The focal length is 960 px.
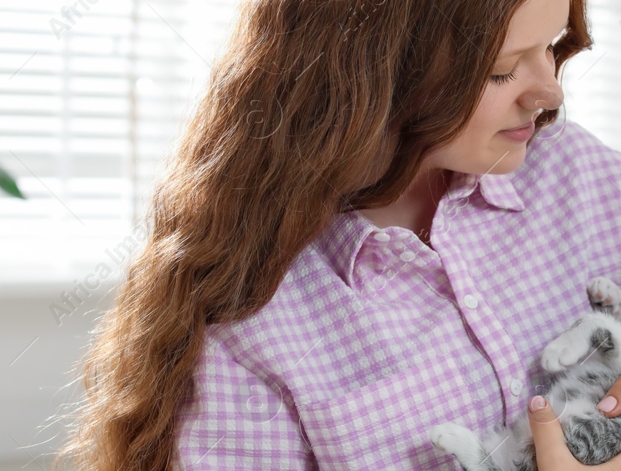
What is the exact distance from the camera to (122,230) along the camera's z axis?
3134 mm

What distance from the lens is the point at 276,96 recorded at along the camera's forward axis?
1.02 m

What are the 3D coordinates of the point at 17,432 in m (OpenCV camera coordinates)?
(-0.90, 0.61, 3.04)

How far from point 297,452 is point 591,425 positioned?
32 cm

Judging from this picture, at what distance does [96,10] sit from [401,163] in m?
2.23

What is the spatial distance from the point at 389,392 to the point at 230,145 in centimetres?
31

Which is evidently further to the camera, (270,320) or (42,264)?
(42,264)

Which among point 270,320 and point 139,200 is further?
point 139,200

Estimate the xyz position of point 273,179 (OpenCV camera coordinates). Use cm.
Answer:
(-4, -6, 100)

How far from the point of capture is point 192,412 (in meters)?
0.95

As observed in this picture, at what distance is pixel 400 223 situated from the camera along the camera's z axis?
112 centimetres

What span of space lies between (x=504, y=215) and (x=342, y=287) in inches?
9.1

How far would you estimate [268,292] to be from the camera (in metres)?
0.98

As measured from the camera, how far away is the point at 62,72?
121 inches

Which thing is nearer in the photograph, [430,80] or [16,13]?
[430,80]

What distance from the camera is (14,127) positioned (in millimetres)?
3049

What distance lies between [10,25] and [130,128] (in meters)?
0.47

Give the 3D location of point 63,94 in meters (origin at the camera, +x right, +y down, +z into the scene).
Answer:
(-0.76, -0.44, 3.09)

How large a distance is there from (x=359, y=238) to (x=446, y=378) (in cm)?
17

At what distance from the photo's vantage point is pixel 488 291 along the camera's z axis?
1064 mm

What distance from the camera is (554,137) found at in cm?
116
